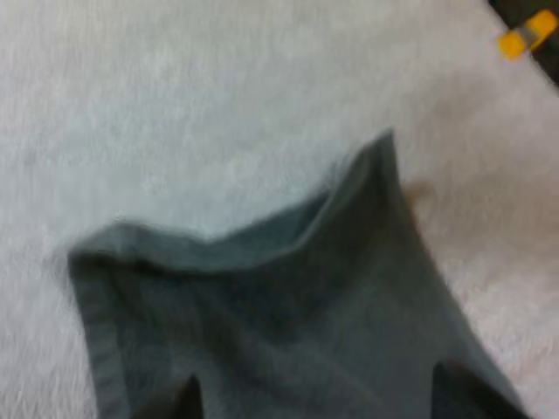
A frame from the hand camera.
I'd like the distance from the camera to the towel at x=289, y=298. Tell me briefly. Estimated at 13.6 inches.
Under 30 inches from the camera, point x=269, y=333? yes
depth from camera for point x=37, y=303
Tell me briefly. Around 11.4 inches.
